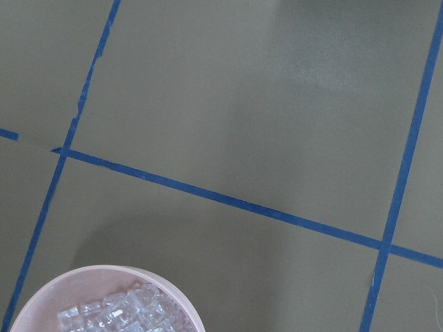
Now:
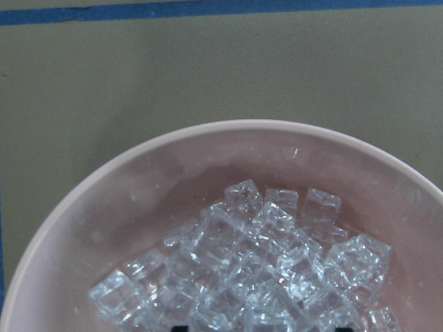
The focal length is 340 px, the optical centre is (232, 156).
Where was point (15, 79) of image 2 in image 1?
[66, 187]
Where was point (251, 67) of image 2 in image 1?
[181, 222]
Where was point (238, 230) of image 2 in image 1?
[136, 309]
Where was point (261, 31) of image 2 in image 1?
[192, 205]
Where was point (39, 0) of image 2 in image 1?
[92, 152]
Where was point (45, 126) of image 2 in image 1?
[71, 216]
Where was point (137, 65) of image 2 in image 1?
[127, 201]
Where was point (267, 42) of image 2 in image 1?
[193, 212]
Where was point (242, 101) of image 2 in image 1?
[171, 238]
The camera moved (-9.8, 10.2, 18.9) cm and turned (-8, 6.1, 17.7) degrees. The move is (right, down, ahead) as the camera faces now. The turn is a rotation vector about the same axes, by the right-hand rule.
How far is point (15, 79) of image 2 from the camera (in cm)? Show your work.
Same point in image 1: (66, 187)
Lens distortion: small
With the camera's turn undone = (66, 187) rotated by (8, -6.1, -17.7) degrees = (33, 197)
Shift in y = 197 - 79 = 118 px
Pixels from centre = 197 - 156 = 41 px
Depth = (focal length × move down - pixels from centre × move ahead) / shift = (340 × 10.2 - 41 × 18.9) / 118 = (3468 - 774.9) / 118 = 2693.1 / 118 = 22.8 cm
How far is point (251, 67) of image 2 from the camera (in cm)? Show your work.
Same point in image 1: (181, 222)
Lens distortion: small
With the camera's turn undone = (181, 222) rotated by (8, -6.1, -17.7) degrees = (161, 193)
Shift in y = 193 - 67 = 126 px
Pixels from centre = 193 - 156 = 37 px
Depth = (focal length × move down - pixels from centre × move ahead) / shift = (340 × 10.2 - 37 × 18.9) / 126 = (3468 - 699.3) / 126 = 2768.7 / 126 = 22.0 cm
